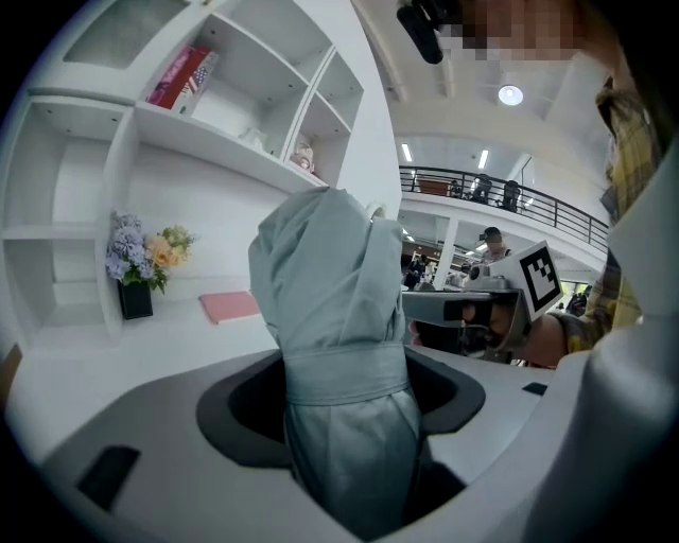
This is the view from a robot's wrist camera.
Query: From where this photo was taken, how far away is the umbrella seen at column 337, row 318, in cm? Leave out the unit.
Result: 8.7
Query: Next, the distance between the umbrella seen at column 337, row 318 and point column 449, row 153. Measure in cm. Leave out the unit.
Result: 575.5
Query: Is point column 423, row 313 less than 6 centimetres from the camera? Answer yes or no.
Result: no
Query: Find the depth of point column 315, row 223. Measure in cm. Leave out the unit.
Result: 9.8
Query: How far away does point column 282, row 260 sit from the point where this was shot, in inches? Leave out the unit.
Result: 3.9
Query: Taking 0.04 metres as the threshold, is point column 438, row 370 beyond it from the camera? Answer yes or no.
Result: yes
